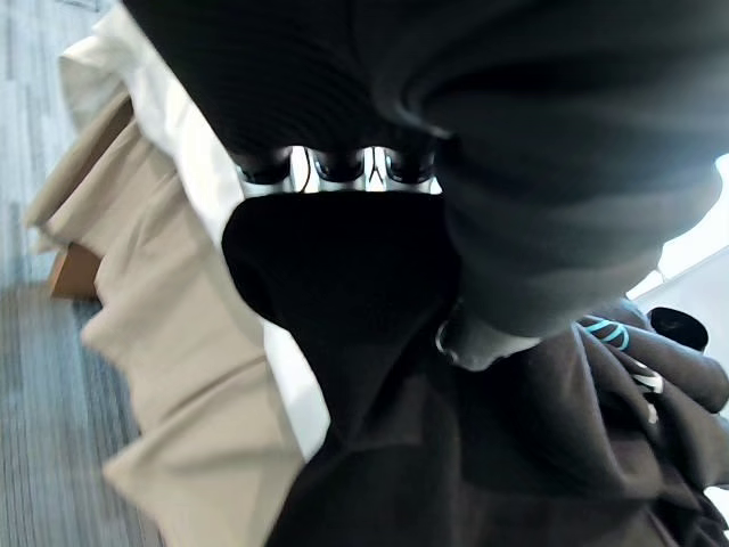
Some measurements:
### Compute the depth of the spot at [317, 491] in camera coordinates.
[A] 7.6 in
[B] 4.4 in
[B]

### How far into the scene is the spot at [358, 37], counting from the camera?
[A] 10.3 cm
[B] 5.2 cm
[B]

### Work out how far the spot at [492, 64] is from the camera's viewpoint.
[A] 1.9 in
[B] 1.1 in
[A]

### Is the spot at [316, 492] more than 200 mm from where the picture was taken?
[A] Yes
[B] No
[B]

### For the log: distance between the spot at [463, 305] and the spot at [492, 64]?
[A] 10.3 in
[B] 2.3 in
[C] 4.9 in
[B]

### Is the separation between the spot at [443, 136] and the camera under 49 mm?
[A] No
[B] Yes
[A]

